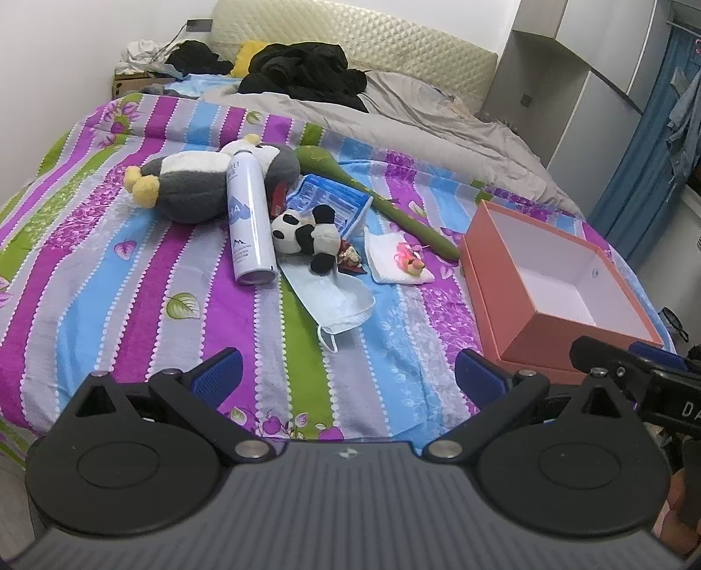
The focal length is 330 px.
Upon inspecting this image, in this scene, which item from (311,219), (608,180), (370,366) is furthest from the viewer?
(608,180)

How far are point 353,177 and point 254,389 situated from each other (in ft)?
1.84

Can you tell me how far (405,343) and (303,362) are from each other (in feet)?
0.45

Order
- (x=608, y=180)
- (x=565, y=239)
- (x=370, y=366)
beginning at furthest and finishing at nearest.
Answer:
(x=608, y=180)
(x=565, y=239)
(x=370, y=366)

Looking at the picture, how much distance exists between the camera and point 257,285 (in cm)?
44.9

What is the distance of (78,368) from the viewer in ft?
0.86

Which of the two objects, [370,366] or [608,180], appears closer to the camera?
[370,366]

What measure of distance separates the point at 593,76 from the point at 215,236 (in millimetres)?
2302

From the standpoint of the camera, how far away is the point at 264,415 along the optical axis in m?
0.31

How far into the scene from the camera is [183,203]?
42.9 centimetres

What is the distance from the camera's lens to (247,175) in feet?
1.53

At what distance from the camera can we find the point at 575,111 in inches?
60.25

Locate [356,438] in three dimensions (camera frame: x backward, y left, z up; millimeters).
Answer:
(-309, -7, -168)

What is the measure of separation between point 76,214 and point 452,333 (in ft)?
2.21

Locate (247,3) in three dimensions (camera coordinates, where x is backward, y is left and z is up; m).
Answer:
(-1.390, 0.614, 1.638)

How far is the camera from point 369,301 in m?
0.41

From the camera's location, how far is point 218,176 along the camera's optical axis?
1.532ft

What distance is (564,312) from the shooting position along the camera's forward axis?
568mm

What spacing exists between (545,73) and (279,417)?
262.0 cm

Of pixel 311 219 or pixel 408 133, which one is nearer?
pixel 311 219

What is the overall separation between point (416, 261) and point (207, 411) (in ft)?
1.54

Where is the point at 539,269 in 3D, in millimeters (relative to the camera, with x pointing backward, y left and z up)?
(-650, -430, 14)

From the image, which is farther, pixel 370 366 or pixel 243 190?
pixel 243 190
